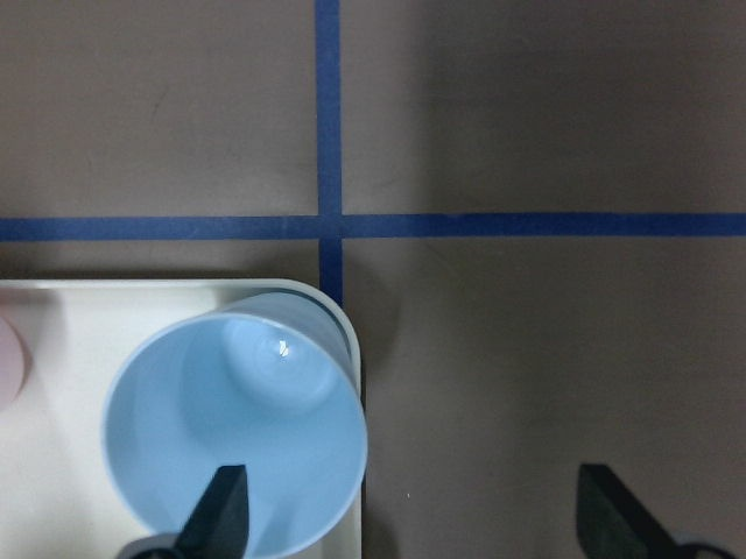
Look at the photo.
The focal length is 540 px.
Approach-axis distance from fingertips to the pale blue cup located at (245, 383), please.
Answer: About 3.0 in.
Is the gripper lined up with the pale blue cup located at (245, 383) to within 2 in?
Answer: No.
